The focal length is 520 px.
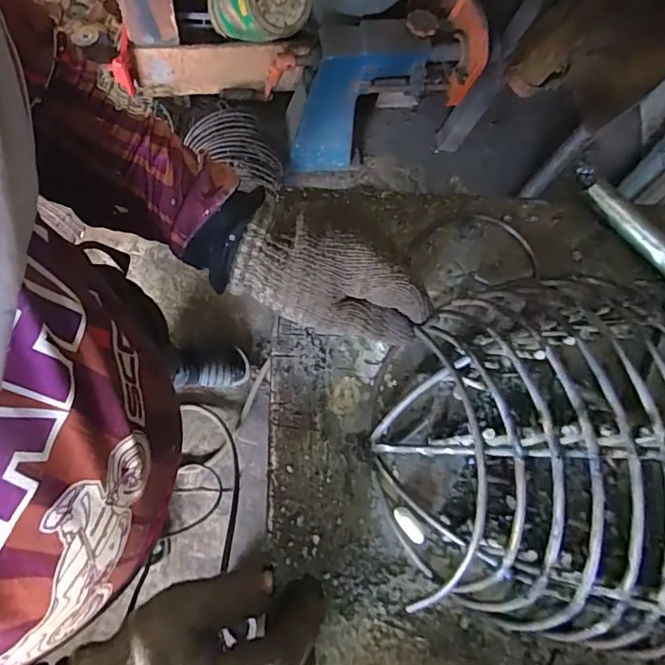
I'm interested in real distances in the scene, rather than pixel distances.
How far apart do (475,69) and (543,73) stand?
0.204 meters

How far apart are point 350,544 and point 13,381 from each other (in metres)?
0.266

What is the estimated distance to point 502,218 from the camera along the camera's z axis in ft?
1.524

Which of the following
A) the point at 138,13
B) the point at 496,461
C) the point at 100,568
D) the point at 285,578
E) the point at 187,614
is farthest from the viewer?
the point at 138,13

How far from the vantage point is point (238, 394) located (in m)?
1.274

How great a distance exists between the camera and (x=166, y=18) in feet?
3.421

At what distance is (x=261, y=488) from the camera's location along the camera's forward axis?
1.257 m

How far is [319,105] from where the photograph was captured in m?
1.197

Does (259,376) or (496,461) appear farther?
(259,376)

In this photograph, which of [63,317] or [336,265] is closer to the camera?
[63,317]

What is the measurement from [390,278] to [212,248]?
4.76 inches

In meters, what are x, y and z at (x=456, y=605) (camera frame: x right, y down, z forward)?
(0.075, 0.174, 0.412)

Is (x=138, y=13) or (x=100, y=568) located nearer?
(x=100, y=568)

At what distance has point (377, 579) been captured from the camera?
40.7cm

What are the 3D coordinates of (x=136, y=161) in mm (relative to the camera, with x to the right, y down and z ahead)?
(-133, -115, 320)

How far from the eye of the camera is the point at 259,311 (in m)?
1.307

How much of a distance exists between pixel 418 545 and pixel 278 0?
112.3 cm

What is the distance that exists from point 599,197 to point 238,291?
1.022 feet

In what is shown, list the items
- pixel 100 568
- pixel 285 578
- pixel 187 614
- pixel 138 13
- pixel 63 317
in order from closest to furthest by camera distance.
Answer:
pixel 63 317
pixel 100 568
pixel 187 614
pixel 285 578
pixel 138 13

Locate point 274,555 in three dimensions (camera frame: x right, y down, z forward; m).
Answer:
(-0.045, 0.145, 0.391)

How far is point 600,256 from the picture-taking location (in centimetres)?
47.7

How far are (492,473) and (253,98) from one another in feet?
3.898

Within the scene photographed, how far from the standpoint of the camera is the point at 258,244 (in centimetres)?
35.4
